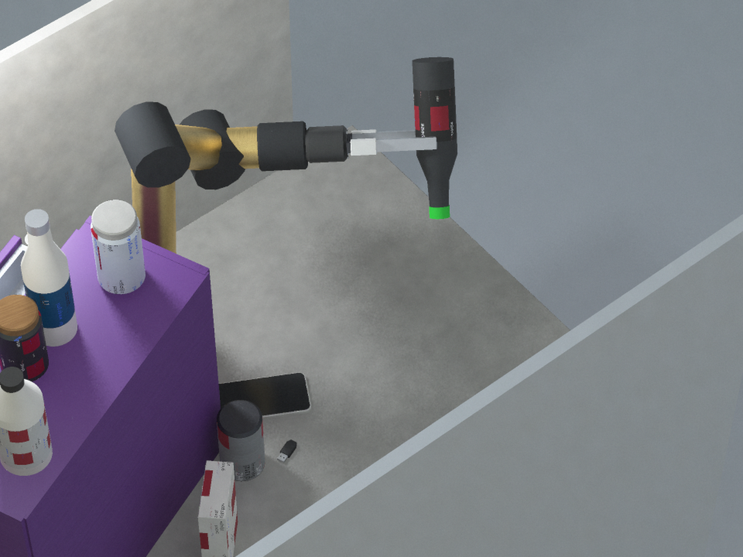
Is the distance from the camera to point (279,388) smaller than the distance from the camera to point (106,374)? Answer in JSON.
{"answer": false}
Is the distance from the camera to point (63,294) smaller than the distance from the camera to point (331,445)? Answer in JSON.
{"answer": true}
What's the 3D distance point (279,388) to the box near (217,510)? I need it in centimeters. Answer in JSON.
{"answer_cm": 35}
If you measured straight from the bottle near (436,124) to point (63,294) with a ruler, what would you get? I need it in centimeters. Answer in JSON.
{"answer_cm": 66}
